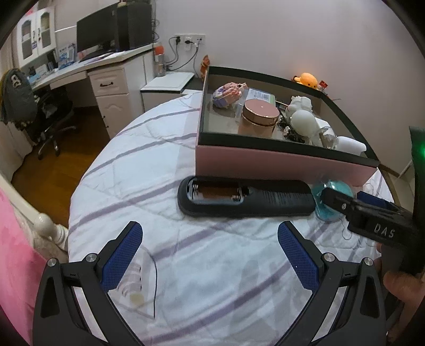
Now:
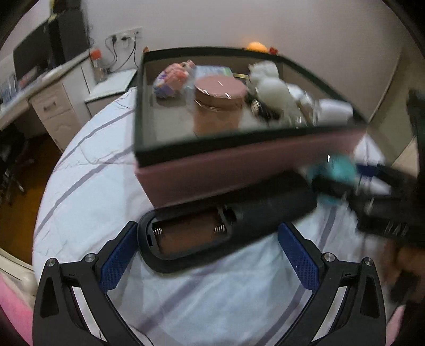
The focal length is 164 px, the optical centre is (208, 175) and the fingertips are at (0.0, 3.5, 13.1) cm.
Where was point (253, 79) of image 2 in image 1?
[290, 108]
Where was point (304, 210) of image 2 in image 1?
[301, 211]
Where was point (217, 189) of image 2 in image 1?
[242, 175]
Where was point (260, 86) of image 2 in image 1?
[294, 115]
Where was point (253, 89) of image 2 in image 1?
[288, 116]
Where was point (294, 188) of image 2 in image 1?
[299, 193]
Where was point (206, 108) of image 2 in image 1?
[248, 122]
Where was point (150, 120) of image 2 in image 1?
[207, 121]
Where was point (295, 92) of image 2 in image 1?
[322, 126]
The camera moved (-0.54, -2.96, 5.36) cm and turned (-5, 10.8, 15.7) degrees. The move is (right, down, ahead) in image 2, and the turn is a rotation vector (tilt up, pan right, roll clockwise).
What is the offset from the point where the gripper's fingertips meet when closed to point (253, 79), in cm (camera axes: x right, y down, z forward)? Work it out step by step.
In image 1: (290, 108)
Lens distortion: too large to triangulate
Estimated depth ≈ 19.5 cm
Right of the camera ≈ 6.2 cm
Down from the camera ≈ -13.3 cm
From the fingertips = (right, down, depth) - fingertips = (6.2, -13.3, 19.5) - (0.0, 3.5, 13.1) = (6.2, -16.8, 6.4) cm
Is that point where the fingertips would close? no
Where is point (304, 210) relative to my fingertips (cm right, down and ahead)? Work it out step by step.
In image 1: (301, 211)
Lens distortion: noticeable, but triangulation still works here
Without the rotation = (301, 211) rotated by (5, -10.8, -15.7) degrees = (267, 174)
Shift in x = 267 - 304 = -37 px
Pixels from centre = 267 - 208 = 59 px
Depth = (focal length * move right - pixels from centre * move ahead) / shift = (164 * (-0.54) - 59 * 5.36) / (-37) = (-88.56 - 316.24) / (-37) = -404.8 / (-37) = 10.9 cm
Right of the camera ≈ 7.4 cm
Down from the camera ≈ 2.7 cm
From the fingertips = (right, down, depth) - fingertips = (7.4, 2.7, 10.9) - (0.0, 3.5, 13.1) = (7.4, -0.8, -2.2) cm
Is that point where the fingertips would close? no
